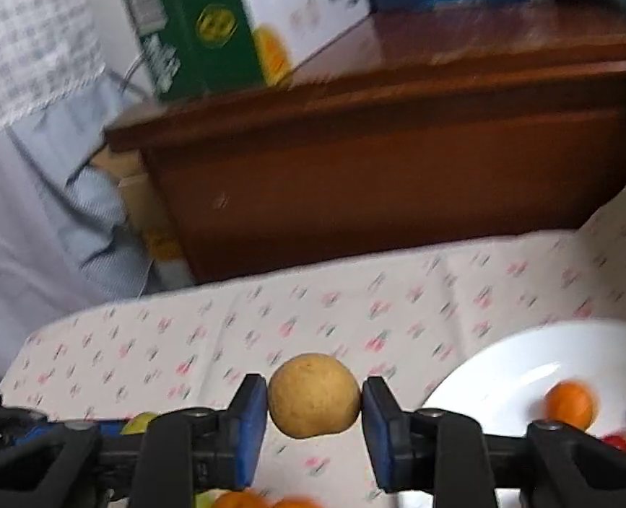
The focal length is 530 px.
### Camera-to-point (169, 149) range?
47.5 centimeters.

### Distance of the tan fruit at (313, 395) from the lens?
13.6 centimeters.

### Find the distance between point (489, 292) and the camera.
38.6 centimeters.

